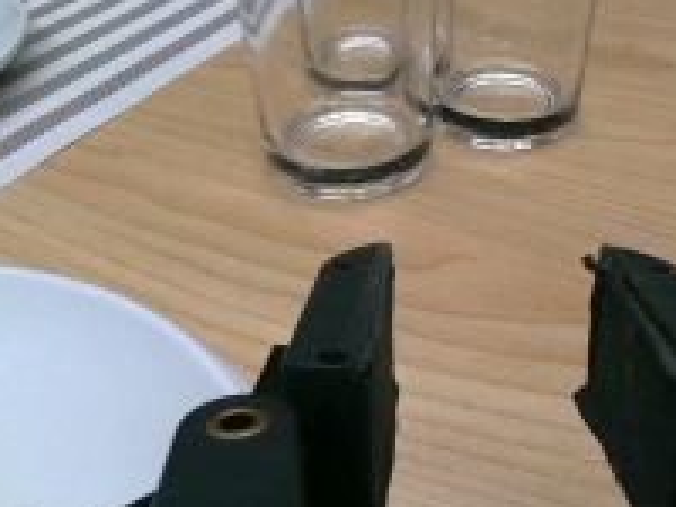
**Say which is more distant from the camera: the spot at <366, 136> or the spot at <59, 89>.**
The spot at <59, 89>.

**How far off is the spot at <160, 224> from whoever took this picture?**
Approximately 23.8cm.

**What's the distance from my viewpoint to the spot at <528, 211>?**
Approximately 22.9cm.

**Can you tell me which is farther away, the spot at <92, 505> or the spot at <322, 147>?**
The spot at <322, 147>.

